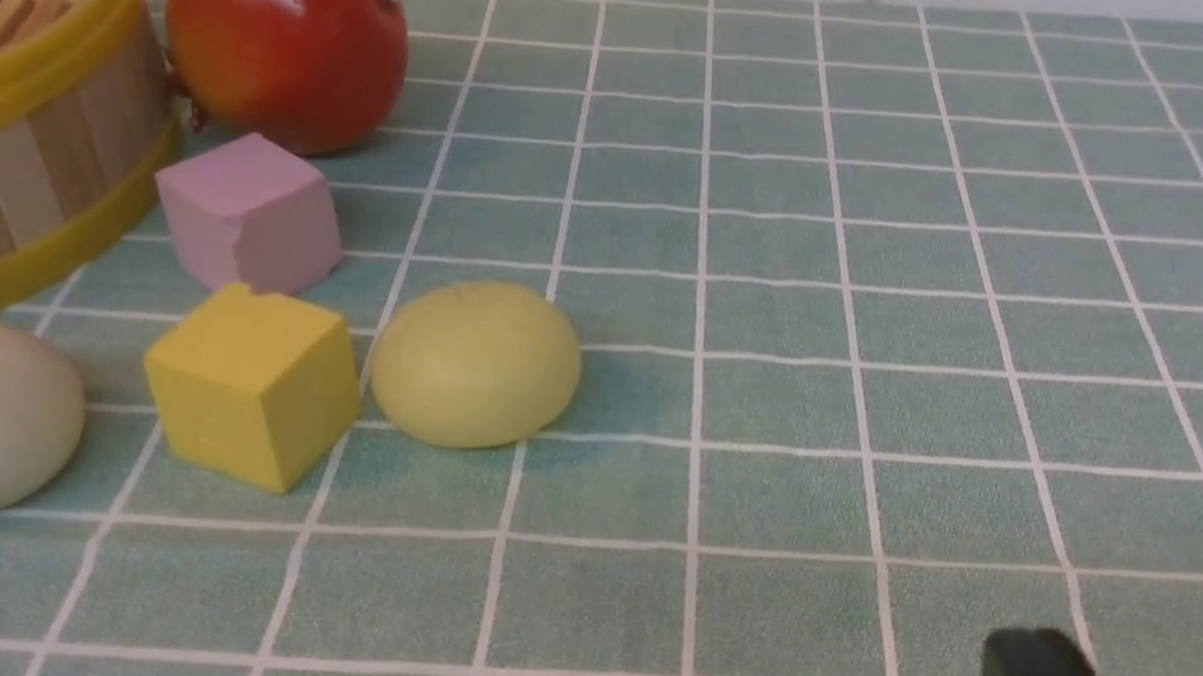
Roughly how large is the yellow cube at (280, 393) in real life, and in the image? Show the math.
Actual size ≈ 5.4 cm
Opposite edges: (151, 348), (355, 420)
Size in the image = √((355 - 151)² + (420 - 348)²) = 216 px
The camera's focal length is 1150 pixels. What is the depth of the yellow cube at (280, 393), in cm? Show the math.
Depth = focal length × actual size / size in the image = 1150 × 5.4 / 216 = 28.8 cm
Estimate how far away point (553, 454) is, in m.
0.321
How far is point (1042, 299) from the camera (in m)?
0.391
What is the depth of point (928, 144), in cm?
46.7
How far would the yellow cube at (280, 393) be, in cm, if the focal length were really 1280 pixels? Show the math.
Depth = focal length × actual size / size in the image = 1280 × 5.4 / 216 = 32.0 cm
